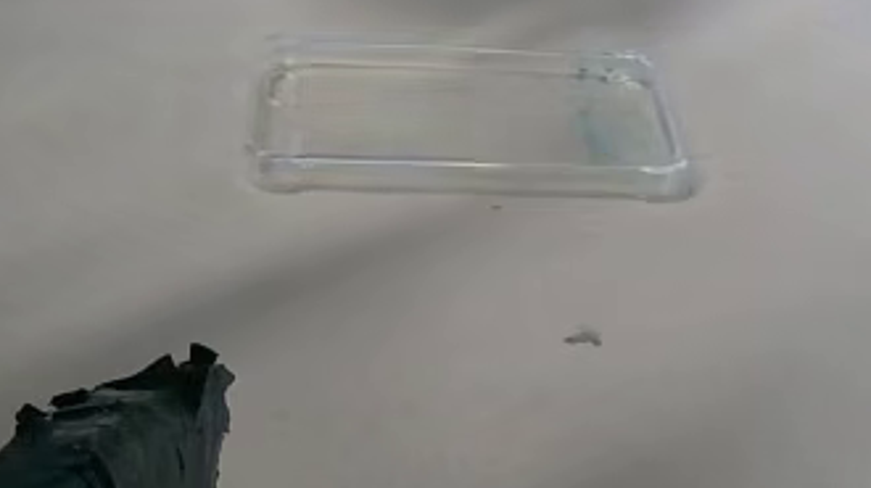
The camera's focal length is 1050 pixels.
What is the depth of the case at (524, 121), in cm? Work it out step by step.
Physical size ~ 11.7 cm
Edges: (255, 114), (674, 126)
Apparent size = sqrt((674 - 255)**2 + (126 - 114)**2) = 419 px
Depth = focal length * physical size / apparent size = 1050 * 11.7 / 419 = 29.3 cm
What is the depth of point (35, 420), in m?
0.083
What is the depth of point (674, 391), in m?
0.230
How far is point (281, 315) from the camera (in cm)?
23.5
